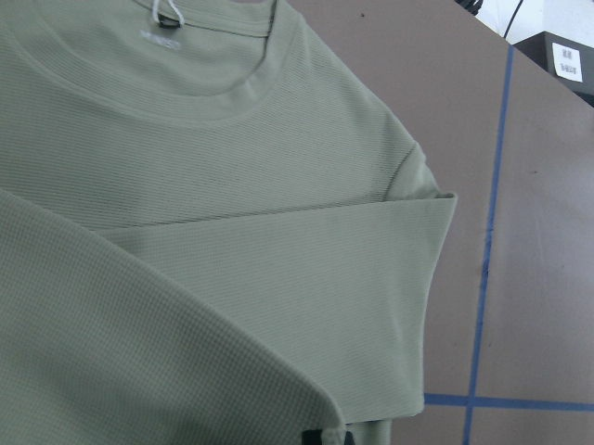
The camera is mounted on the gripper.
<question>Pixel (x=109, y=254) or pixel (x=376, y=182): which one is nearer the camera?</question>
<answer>Pixel (x=109, y=254).</answer>
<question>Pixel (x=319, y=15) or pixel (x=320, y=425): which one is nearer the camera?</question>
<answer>Pixel (x=320, y=425).</answer>
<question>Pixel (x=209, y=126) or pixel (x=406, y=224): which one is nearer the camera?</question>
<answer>Pixel (x=209, y=126).</answer>
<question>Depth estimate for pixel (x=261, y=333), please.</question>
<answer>Roughly 31.0 cm.</answer>
